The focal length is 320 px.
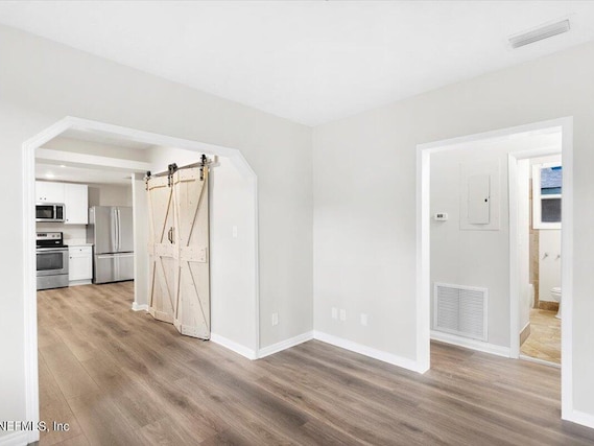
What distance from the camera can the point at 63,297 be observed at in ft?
20.6

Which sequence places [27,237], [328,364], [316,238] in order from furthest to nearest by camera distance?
[316,238], [328,364], [27,237]

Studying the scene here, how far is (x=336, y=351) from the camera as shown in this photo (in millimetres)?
3659

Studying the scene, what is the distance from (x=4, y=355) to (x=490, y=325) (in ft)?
14.0

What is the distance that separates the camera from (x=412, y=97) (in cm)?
319

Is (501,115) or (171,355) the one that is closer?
(501,115)

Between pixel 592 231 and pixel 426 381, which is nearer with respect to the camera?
pixel 592 231

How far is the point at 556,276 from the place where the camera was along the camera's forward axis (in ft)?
17.2

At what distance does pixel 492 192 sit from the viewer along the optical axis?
359 centimetres

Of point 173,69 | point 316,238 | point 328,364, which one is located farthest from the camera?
point 316,238

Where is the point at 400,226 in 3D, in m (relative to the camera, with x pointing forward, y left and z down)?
(3.29, -1.04, 0.03)

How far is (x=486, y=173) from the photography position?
365cm

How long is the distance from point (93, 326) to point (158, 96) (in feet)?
11.5

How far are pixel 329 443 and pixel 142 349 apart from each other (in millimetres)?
2528

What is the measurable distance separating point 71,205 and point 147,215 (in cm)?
360

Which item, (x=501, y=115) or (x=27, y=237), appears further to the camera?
(x=501, y=115)

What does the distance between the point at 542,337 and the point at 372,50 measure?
402cm

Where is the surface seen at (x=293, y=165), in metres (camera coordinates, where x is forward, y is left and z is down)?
(3.87, 0.04, -0.69)

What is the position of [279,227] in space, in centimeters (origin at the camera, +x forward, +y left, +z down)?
(370, 21, 5)

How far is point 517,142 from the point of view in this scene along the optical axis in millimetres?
3458

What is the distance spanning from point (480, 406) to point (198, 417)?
2.16 m

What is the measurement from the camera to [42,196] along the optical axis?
708 cm

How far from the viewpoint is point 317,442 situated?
83.6 inches
